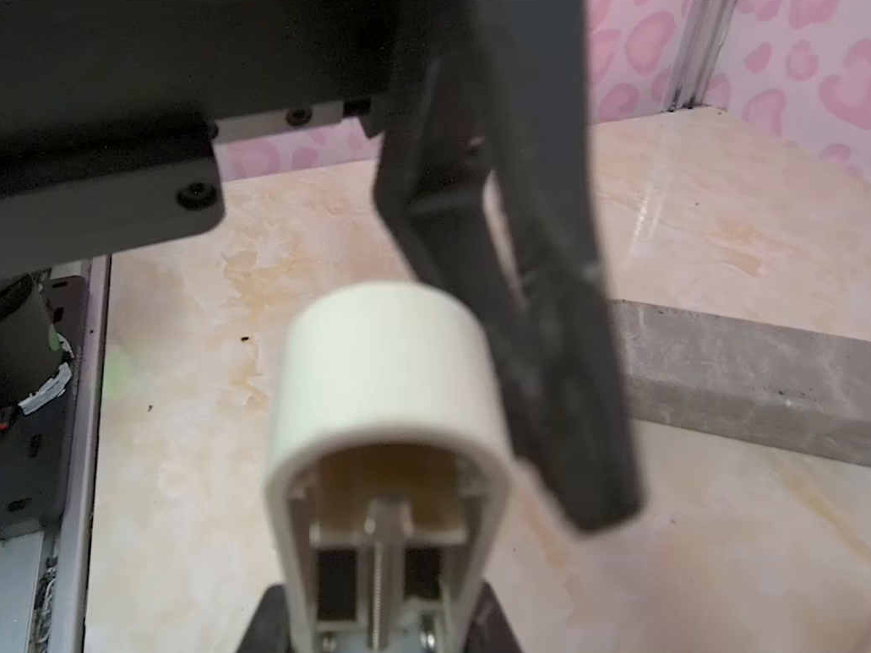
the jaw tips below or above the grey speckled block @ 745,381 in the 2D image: Below
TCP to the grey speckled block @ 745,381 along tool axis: 0.19 meters
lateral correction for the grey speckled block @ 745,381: Right
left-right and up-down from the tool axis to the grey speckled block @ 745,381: Right by 0.21 meters and down by 0.09 meters
